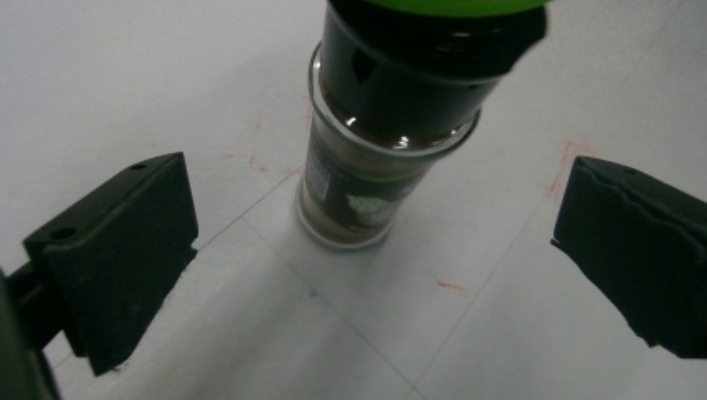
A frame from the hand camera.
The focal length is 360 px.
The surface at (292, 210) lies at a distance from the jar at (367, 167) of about 6.9 centimeters.
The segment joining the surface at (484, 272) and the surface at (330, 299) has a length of 6.7 centimeters.
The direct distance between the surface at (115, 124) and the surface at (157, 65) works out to 3.6 centimeters.
